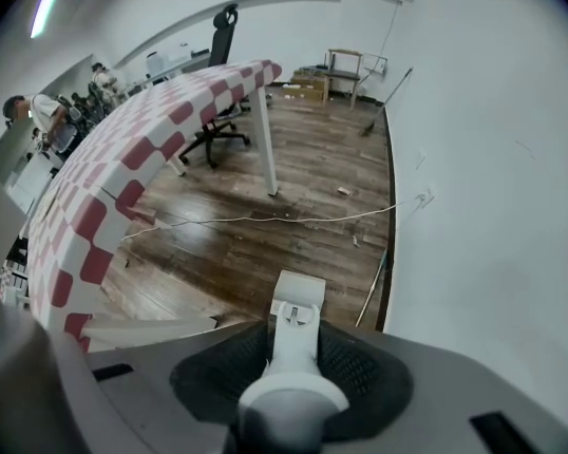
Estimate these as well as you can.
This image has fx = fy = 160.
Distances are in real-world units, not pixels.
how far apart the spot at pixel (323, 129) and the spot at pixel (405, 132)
766 mm
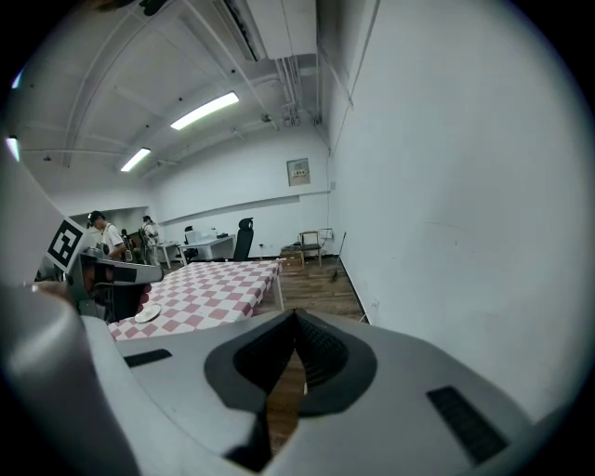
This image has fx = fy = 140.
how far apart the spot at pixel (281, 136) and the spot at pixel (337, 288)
3139 mm
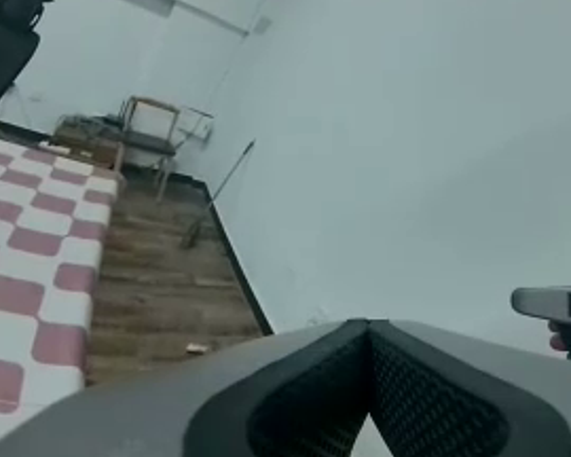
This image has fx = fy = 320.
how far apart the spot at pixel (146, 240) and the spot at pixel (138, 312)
616 mm
